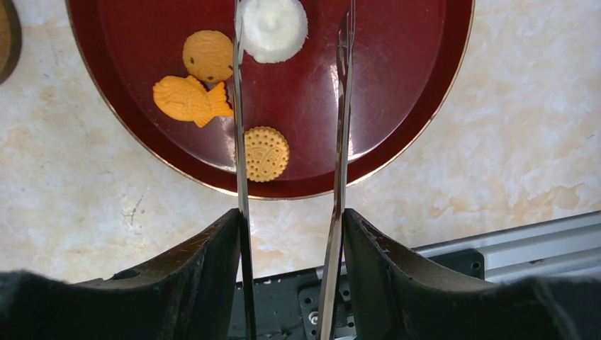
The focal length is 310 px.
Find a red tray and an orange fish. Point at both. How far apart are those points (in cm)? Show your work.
Red tray: at (132, 32), depth ≈ 24.1 cm
Orange fish: at (191, 104), depth ≈ 24.5 cm
Gap in the image plane ≈ 7.3 cm
Depth gap = 24.5 − 24.1 = 0.4 cm
Total distance = √(gap in the image plane² + depth gap²) = √(7.3² + 0.4²) = 7.3 cm
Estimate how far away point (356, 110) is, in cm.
27.4
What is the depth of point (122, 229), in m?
0.289
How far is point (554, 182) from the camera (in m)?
0.316
